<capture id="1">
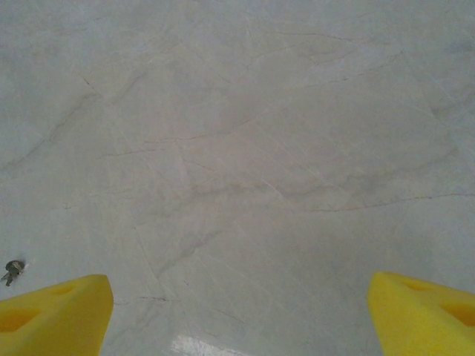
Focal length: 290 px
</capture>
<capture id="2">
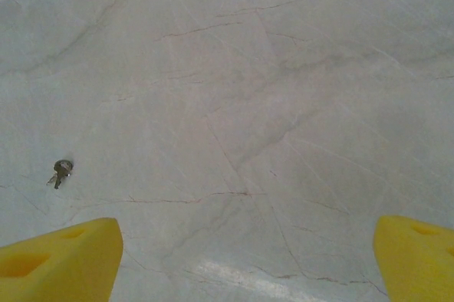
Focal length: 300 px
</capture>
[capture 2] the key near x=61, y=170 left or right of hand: left
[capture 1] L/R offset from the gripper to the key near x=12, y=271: 215 mm left
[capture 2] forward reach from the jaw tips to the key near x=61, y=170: 146 mm
